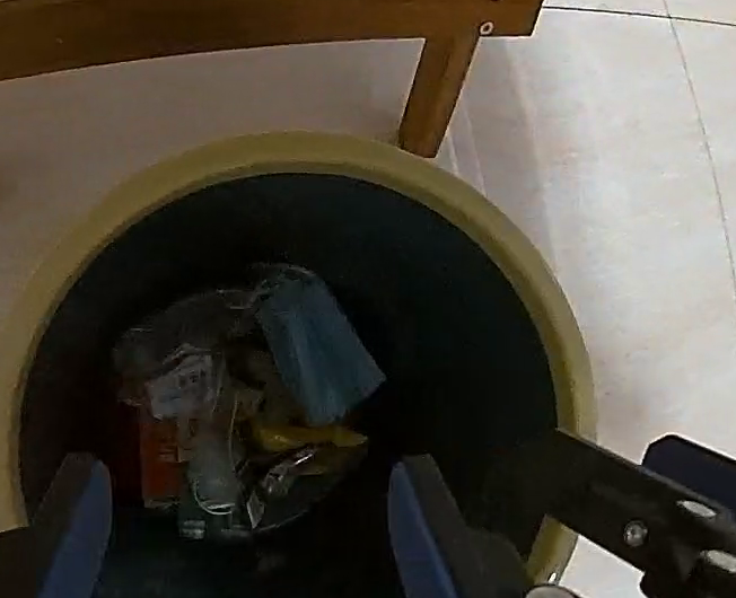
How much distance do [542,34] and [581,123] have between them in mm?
93

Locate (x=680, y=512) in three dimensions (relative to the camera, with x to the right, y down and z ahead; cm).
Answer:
(6.4, 4.2, 12.5)

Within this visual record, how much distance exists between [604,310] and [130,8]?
1.542ft

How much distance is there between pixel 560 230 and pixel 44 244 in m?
0.433

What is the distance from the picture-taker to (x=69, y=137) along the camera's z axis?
49.2 centimetres

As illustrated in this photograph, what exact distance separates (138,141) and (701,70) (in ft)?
1.963

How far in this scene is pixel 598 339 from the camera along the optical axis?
0.607 metres

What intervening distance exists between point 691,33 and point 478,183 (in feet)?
1.182

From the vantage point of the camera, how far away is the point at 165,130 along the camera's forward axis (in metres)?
0.513

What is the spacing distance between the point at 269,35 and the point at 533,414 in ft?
0.844

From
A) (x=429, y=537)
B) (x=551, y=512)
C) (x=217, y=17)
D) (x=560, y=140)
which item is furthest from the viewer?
(x=560, y=140)

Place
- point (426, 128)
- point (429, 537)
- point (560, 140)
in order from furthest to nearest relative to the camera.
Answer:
point (560, 140)
point (426, 128)
point (429, 537)

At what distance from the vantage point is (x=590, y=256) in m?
0.610

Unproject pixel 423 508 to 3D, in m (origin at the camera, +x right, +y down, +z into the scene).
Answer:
(0.009, 0.032, 0.103)

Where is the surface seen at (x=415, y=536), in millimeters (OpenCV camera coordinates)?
(8, 36, 102)

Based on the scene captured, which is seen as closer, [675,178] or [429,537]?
[429,537]

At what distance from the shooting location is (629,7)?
660mm

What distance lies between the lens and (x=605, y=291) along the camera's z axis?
24.12 inches

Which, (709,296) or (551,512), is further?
(709,296)

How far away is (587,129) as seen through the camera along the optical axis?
0.623 metres

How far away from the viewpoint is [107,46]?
35.3cm

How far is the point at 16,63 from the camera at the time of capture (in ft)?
1.112

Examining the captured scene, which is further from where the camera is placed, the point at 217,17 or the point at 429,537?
the point at 217,17
